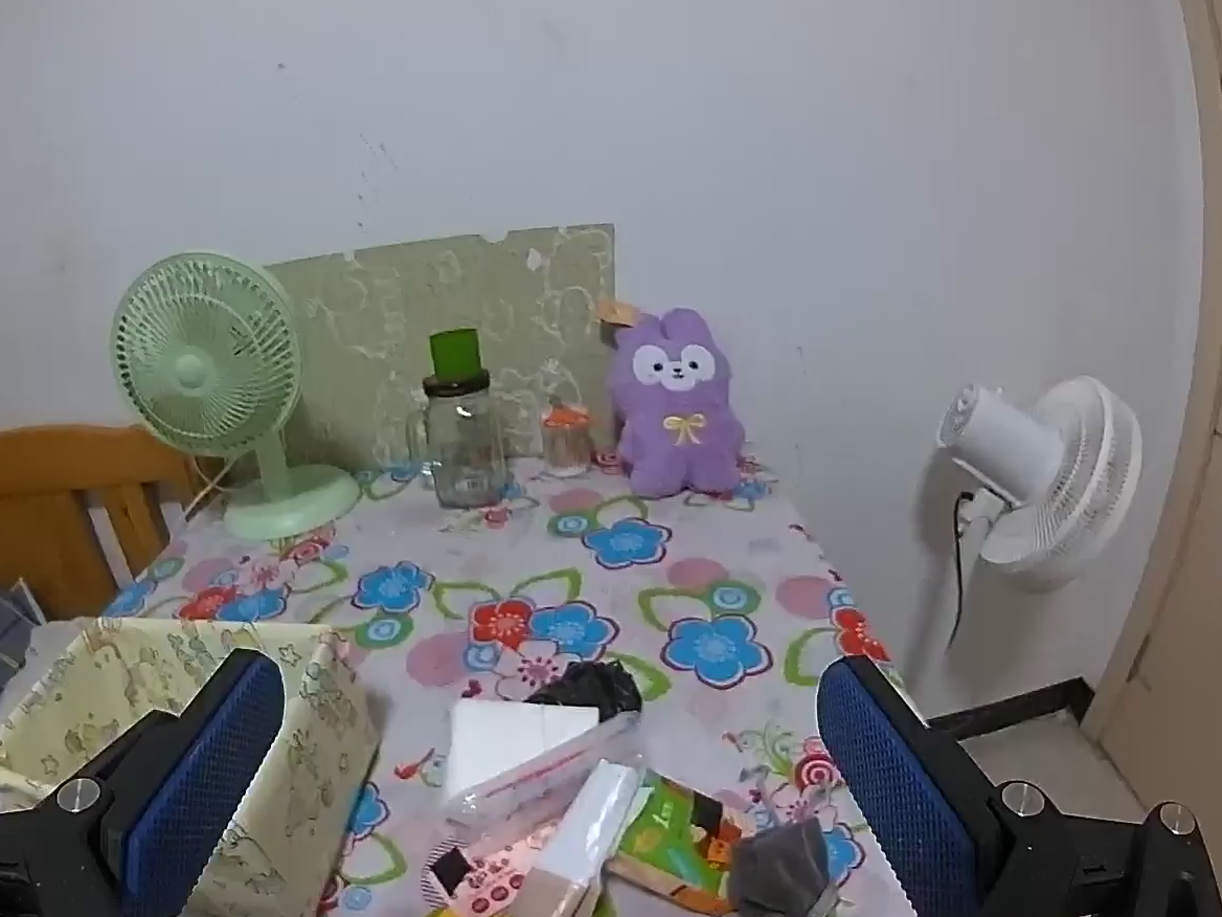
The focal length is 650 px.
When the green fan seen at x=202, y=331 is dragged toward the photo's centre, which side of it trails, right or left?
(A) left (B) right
(A) left
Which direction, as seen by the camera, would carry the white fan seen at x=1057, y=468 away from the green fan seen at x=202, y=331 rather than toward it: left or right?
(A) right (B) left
(A) right
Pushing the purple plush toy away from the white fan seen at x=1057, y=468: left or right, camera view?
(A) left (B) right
(A) left
